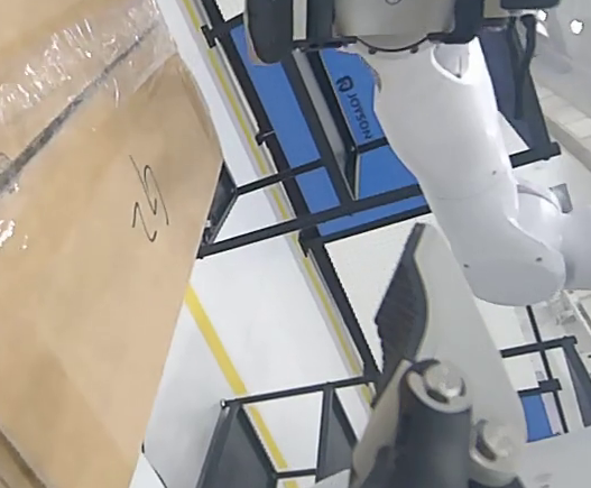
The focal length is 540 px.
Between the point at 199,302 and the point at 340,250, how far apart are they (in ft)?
5.302

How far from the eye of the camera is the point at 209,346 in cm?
201.5

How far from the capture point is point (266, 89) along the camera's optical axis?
3152 millimetres

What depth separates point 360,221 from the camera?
11.045 feet

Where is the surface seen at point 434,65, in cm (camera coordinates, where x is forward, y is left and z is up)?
(39.5, -9.4, 12.3)

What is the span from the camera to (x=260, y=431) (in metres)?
2.172

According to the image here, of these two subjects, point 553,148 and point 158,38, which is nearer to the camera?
point 158,38

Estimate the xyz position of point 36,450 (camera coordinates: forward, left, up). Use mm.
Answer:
(156, 78, -65)

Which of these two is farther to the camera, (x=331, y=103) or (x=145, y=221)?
(x=331, y=103)

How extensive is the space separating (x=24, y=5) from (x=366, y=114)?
10.043 ft

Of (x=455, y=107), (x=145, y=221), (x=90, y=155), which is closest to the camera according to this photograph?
(x=90, y=155)

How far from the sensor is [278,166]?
3.362 m

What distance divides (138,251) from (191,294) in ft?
5.964

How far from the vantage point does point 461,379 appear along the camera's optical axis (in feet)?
0.307

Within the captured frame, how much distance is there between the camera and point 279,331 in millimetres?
2720

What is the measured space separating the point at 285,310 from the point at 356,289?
85.4 cm

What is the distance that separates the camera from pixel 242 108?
3.211m

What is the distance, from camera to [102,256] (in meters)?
0.218

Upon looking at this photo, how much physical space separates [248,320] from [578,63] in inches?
199.42

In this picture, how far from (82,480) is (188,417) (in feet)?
5.483

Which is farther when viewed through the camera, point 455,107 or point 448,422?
point 455,107

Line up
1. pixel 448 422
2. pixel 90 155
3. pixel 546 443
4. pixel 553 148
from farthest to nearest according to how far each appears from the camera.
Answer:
pixel 553 148 → pixel 546 443 → pixel 90 155 → pixel 448 422

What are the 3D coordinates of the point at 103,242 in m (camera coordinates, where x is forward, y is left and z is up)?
(0.220, 0.081, 0.000)
